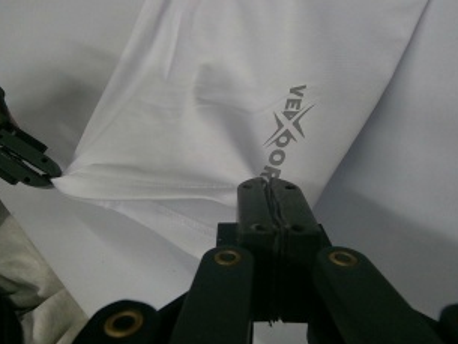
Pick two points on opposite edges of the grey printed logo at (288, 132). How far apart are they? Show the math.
Actual size ≈ 1.5 cm
Edges: (277, 129), (304, 137)
Apparent size = √((304 − 277)² + (137 − 129)²) = 28 px
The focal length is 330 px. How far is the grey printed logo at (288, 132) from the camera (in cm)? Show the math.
Distance = focal length × actual size ÷ apparent size = 330 × 1.5 ÷ 28 = 17.7 cm
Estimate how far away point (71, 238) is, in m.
0.216
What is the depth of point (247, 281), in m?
0.062
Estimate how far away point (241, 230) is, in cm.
7.8
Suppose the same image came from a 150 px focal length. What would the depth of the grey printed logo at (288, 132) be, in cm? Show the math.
Distance = focal length × actual size ÷ apparent size = 150 × 1.5 ÷ 28 = 8.0 cm
